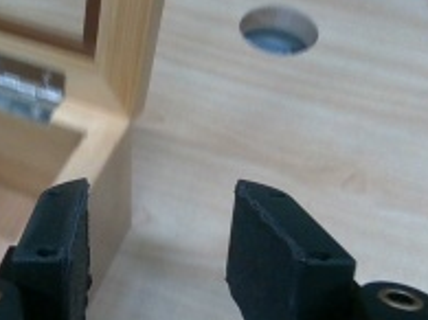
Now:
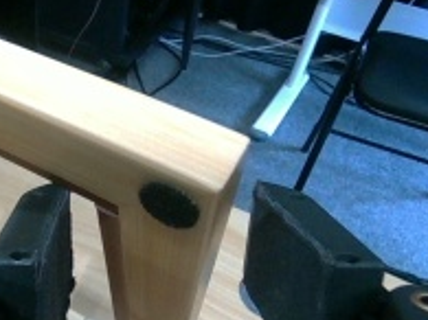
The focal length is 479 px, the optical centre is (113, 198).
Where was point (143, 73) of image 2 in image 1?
out of view
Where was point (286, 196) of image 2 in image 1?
on the gripper
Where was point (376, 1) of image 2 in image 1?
out of view
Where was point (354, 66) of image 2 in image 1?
out of view
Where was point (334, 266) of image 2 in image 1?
on the gripper
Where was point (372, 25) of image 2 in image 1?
out of view
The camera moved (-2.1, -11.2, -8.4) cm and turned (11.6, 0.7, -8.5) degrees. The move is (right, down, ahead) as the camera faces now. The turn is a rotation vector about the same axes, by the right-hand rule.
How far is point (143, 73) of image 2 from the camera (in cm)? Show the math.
In image 1: out of view, so can't triangulate
Estimated depth ≈ 177.3 cm
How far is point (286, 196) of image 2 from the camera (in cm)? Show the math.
In image 1: it moves with the camera, so can't triangulate
Estimated depth ≈ 9.3 cm
